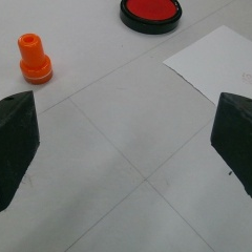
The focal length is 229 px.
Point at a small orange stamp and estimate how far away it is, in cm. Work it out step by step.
Position in the image: (34, 59)
Edge pixels: (32, 34), (37, 83)
Size in the image = √((37 − 32)² + (83 − 34)²) = 49 px
True size ≈ 3.9 cm
Depth = focal length × true size ÷ size in the image = 229 × 3.9 ÷ 49 = 18.2 cm
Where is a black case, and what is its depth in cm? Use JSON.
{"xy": [151, 12], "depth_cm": 24.5}
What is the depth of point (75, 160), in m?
0.159
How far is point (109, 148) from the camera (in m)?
0.167
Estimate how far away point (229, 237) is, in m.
0.139
